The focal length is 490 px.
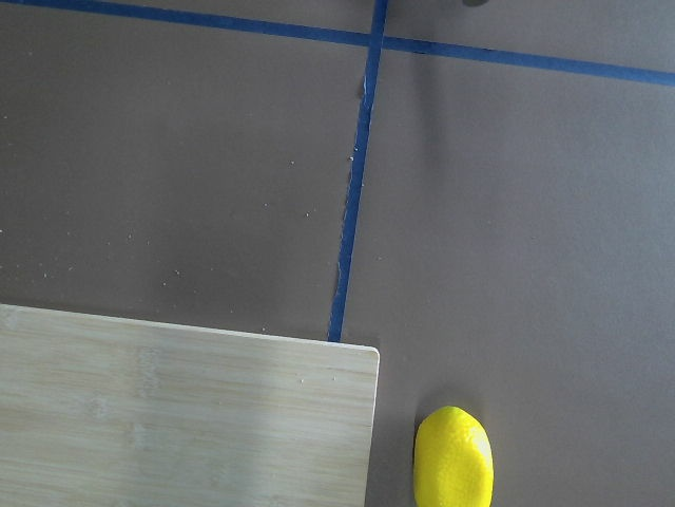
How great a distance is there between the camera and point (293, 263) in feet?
1.267

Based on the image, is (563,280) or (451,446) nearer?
(451,446)

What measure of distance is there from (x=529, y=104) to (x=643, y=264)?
0.155 metres

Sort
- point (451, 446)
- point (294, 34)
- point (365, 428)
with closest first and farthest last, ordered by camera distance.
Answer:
1. point (451, 446)
2. point (365, 428)
3. point (294, 34)

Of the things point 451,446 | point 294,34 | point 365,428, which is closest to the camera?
point 451,446

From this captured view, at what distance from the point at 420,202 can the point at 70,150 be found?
0.285 m

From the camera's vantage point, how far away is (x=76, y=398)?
37.1 cm

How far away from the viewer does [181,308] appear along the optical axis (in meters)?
0.387

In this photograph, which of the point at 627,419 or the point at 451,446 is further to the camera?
the point at 627,419

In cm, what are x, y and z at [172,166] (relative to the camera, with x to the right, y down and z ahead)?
(-13.3, -6.9, 39.1)

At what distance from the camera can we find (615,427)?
377 mm

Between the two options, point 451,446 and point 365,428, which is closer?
point 451,446

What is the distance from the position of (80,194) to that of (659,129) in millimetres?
465

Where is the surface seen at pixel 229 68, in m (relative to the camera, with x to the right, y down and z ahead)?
(-0.088, -0.148, 0.394)

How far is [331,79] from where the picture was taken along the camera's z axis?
39.2 cm

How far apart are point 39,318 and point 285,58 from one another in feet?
0.916

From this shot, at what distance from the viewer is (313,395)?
1.212 ft

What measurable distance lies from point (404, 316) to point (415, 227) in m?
0.070

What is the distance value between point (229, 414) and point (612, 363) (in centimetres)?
29.8

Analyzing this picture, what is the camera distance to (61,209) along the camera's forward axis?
391 millimetres

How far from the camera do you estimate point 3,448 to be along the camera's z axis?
37.0 centimetres

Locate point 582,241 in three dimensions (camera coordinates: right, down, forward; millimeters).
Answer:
(192, -8, 383)

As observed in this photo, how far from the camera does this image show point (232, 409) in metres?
0.369
